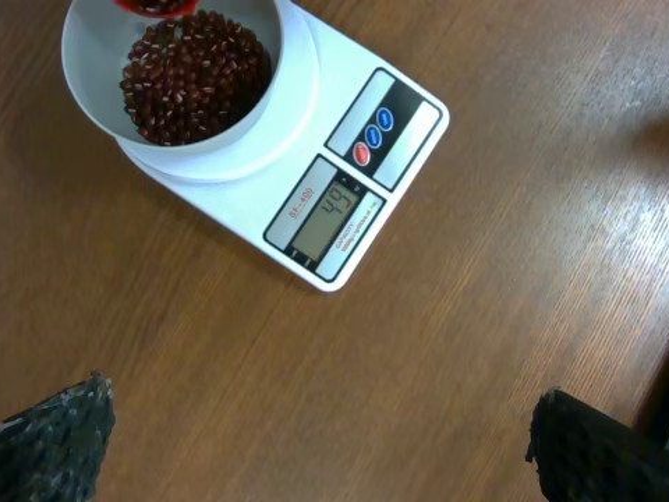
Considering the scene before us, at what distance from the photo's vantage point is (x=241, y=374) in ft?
1.004

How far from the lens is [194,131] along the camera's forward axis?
0.888 feet

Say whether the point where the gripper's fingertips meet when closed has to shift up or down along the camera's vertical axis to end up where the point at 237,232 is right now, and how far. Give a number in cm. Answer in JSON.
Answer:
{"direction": "up", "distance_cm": 4.6}

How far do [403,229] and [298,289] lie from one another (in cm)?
8.4

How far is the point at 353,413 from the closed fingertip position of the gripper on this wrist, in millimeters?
222

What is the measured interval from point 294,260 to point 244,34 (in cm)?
14.6

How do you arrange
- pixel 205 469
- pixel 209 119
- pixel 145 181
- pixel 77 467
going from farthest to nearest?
pixel 145 181 > pixel 205 469 > pixel 209 119 > pixel 77 467

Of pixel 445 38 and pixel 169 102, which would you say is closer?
pixel 169 102

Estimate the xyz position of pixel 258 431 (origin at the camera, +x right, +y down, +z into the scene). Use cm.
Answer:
(-5.1, 12.1, 30.2)

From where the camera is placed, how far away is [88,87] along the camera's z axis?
250 millimetres

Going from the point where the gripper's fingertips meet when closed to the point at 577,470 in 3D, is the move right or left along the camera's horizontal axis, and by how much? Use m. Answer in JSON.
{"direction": "right", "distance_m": 0.047}

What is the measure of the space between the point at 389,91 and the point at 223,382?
227 millimetres

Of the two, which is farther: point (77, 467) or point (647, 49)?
point (647, 49)

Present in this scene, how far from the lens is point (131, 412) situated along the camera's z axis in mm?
302

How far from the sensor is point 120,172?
12.64 inches

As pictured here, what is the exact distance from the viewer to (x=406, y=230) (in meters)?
0.318

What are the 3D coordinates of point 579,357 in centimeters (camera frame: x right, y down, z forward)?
(16.8, 7.3, 31.0)

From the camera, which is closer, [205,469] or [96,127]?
[205,469]

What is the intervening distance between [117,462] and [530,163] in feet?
1.153

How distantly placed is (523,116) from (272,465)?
0.986 feet

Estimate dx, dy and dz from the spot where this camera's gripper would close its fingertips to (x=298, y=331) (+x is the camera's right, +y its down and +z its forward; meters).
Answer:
(-0.022, 0.021, 0.214)

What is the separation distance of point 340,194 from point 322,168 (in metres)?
0.021

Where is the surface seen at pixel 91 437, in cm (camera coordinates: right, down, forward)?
(-4.7, 3.6, 8.7)

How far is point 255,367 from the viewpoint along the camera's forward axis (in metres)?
0.306

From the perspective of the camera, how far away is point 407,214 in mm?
319

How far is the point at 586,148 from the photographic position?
32.6 cm

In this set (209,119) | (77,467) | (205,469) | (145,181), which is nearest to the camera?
(77,467)
